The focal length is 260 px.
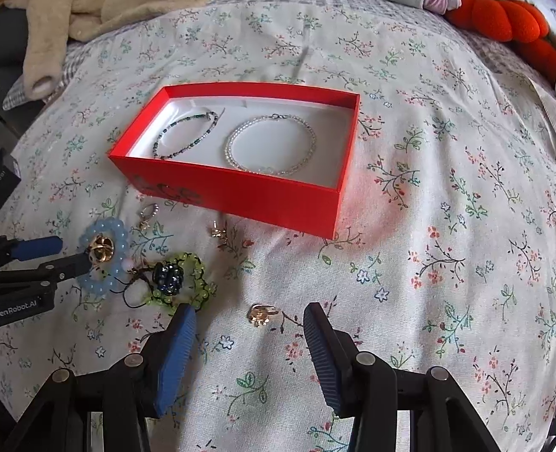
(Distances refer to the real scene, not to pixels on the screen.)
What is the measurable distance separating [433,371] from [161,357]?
0.310 ft

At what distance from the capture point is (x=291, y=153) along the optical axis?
171 millimetres

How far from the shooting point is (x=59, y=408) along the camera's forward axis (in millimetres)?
39

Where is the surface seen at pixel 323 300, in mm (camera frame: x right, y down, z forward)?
(30, 48, 162)

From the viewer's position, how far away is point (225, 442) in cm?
11.3

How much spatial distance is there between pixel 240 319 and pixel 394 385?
0.362 ft

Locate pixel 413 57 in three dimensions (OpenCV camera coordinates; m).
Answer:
(0.215, -0.259, 0.300)

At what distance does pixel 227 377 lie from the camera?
135 millimetres

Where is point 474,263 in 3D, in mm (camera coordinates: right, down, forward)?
(160, 26, 165)

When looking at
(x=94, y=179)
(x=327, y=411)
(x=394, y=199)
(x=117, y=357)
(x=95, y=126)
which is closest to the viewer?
(x=327, y=411)

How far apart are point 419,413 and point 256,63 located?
402mm

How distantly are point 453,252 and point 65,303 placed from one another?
330mm

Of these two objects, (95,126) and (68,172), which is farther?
(95,126)

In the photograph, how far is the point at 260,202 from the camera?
167 mm

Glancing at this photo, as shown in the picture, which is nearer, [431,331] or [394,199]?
[431,331]

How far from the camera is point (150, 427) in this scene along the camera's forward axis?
123 mm

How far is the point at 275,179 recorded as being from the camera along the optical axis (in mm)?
138

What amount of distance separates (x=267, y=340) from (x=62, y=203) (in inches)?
10.43

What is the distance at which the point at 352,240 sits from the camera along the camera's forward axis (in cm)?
17.7

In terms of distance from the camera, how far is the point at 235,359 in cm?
14.2

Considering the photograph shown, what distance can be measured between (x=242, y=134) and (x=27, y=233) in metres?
0.282

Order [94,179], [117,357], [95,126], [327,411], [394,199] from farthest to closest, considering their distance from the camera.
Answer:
[95,126] > [94,179] > [394,199] > [117,357] > [327,411]

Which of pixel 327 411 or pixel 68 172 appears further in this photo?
pixel 68 172
